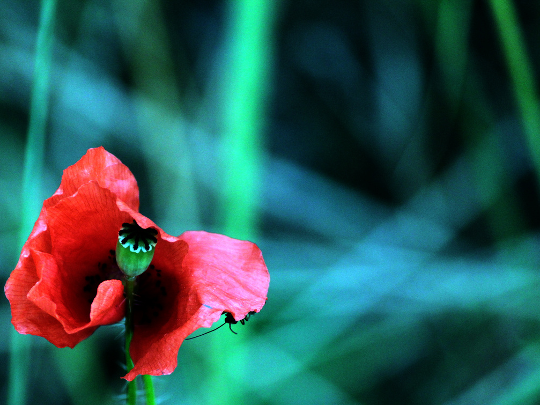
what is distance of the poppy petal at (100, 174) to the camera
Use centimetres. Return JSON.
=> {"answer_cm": 20.7}
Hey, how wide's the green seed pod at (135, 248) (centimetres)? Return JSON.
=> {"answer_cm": 0.8}
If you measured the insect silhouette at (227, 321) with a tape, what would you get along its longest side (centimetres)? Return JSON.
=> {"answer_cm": 1.6}
